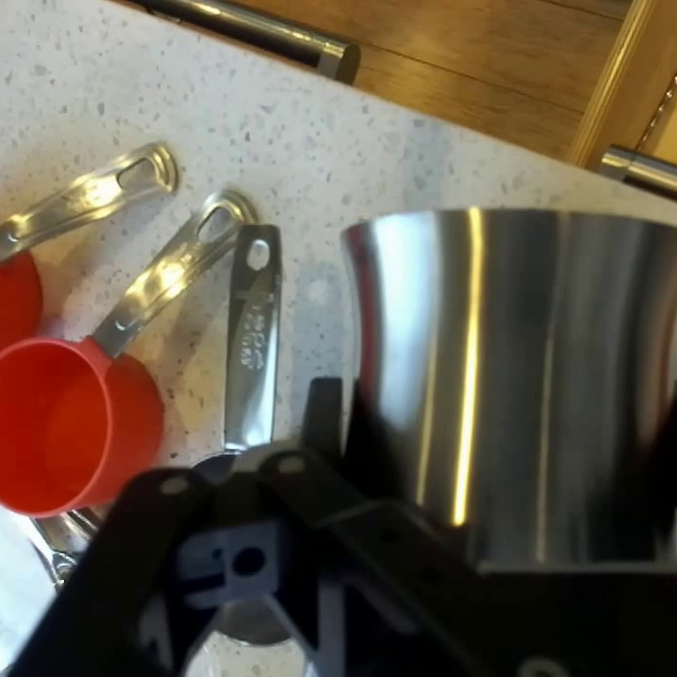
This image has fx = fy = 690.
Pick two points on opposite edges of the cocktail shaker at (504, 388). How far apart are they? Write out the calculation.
Real span ~ 6.0 cm
Opposite edges: (357, 388), (669, 388)
Span in the image = 669 - 357 = 312 px
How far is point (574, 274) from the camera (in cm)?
11.7
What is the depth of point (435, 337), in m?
0.12
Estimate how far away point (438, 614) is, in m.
0.08
